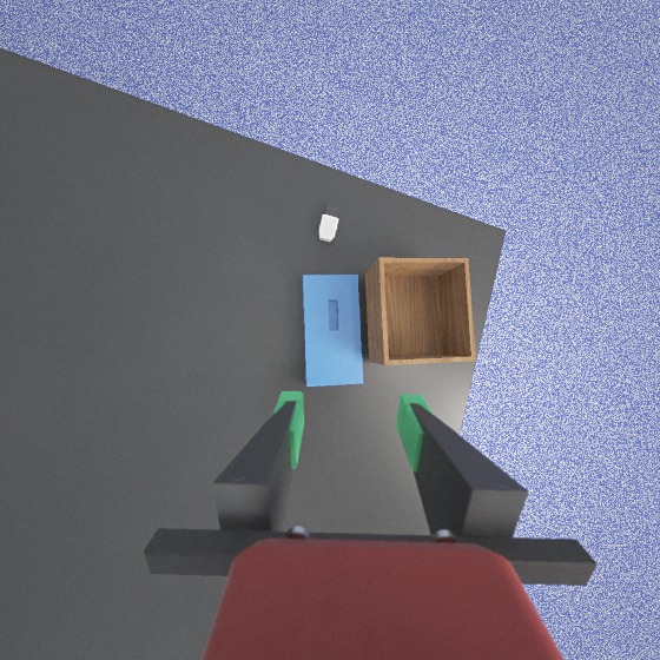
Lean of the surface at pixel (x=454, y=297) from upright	0 deg
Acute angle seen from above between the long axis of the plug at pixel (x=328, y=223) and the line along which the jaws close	78 deg
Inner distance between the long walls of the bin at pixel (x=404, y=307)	0.07m
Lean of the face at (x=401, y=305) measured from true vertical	90 deg
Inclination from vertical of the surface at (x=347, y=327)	90 deg
